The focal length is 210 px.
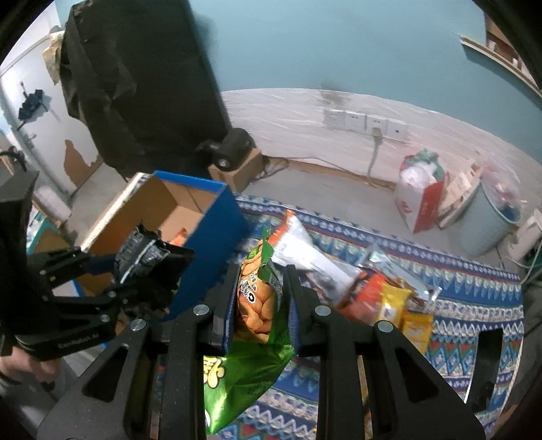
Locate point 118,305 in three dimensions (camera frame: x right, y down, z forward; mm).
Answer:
(-111, 66, 122)

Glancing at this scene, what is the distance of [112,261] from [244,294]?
0.160 meters

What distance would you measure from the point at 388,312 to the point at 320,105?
2.494 feet

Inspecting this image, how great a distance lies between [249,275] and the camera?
0.341 feet

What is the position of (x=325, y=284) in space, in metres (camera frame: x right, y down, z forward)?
(0.083, 0.085, 0.257)

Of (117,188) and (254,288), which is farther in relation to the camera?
(117,188)

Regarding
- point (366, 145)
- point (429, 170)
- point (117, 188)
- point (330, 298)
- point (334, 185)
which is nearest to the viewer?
point (330, 298)

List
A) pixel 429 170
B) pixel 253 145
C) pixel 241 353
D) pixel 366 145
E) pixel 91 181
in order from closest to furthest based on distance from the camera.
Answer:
pixel 241 353
pixel 429 170
pixel 366 145
pixel 253 145
pixel 91 181

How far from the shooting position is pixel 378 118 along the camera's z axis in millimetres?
620

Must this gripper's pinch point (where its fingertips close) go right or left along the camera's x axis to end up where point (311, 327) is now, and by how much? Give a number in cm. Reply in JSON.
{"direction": "right", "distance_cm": 1.8}

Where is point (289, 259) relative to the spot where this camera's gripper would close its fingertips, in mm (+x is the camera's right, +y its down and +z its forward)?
(34, 14, 134)

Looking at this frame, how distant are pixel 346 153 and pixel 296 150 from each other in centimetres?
24.5

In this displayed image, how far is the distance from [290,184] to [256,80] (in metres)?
0.505

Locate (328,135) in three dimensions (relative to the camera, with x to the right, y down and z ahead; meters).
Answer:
(0.279, -0.354, 0.803)

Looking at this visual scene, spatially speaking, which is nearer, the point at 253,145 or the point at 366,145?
the point at 366,145

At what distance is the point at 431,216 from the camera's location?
58.3 centimetres

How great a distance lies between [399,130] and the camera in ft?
1.974

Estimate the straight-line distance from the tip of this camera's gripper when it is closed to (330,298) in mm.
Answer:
179

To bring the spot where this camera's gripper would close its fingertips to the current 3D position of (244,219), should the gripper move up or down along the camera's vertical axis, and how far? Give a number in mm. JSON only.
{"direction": "up", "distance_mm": 36}

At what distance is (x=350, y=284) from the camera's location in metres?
0.260

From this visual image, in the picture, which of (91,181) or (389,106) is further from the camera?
(91,181)

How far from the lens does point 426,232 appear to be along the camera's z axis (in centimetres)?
64.9

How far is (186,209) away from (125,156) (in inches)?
20.20

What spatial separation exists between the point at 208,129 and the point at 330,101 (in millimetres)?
560

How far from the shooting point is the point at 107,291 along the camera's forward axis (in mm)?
123

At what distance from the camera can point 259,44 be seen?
0.593 meters

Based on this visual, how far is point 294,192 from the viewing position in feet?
3.053
